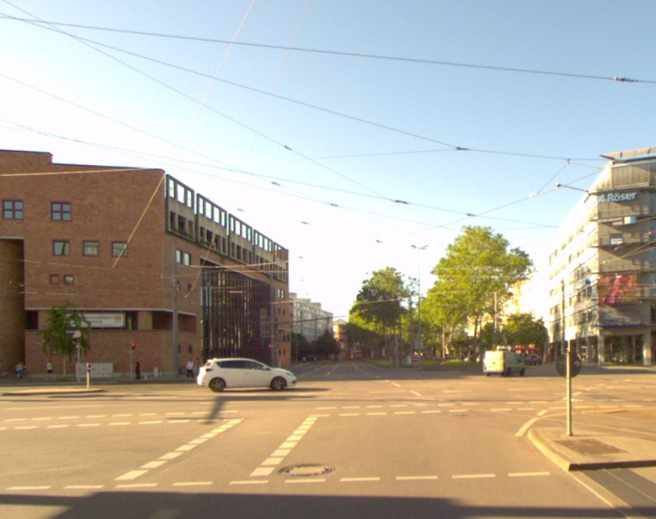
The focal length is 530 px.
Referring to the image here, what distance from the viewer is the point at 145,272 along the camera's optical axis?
5513cm

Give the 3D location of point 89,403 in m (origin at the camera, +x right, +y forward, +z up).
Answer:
(-8.44, 19.93, -5.28)

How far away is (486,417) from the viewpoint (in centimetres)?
1227

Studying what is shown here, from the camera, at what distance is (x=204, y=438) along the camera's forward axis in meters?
11.0

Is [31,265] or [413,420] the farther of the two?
[31,265]

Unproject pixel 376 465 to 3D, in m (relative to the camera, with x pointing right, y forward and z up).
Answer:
(0.74, 7.41, -3.02)

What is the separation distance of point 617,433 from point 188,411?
12.3 meters

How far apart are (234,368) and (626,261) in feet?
182

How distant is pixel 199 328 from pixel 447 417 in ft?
168

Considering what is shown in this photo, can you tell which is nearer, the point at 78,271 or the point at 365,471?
the point at 365,471

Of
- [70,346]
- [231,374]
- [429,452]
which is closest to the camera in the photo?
[429,452]

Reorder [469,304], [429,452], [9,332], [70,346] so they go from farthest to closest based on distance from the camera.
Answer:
[469,304]
[9,332]
[70,346]
[429,452]

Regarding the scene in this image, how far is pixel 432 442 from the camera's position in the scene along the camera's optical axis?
921 cm

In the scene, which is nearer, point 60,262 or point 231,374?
point 231,374

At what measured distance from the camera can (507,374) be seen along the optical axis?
3390 centimetres

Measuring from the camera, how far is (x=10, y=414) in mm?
17461

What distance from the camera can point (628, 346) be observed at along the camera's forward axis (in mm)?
65151

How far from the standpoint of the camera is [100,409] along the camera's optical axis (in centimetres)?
1813

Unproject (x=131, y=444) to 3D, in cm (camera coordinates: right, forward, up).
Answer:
(-389, 1086, -374)

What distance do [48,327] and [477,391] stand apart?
1812 inches

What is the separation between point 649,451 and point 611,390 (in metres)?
15.5

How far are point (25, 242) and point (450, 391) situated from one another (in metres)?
47.4

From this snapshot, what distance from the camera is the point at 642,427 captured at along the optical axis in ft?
33.0
